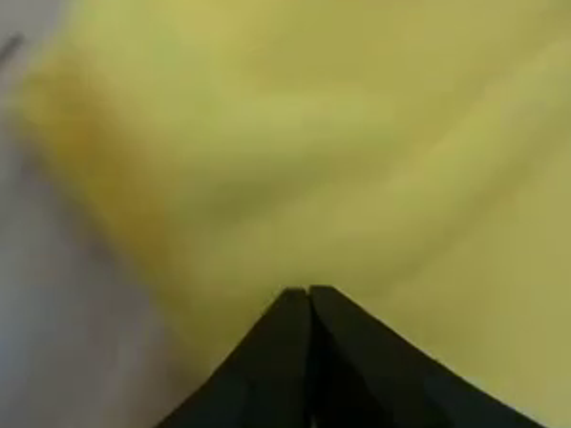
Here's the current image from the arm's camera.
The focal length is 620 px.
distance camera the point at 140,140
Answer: It's roughly 4.6 in from the lens.
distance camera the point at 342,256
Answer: It's roughly 4.9 in from the lens.
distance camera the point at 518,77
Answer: It's roughly 5.9 in from the lens.
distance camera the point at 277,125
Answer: It's roughly 4.8 in from the lens.
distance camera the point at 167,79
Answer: It's roughly 4.7 in from the lens.
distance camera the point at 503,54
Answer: It's roughly 5.9 in from the lens.
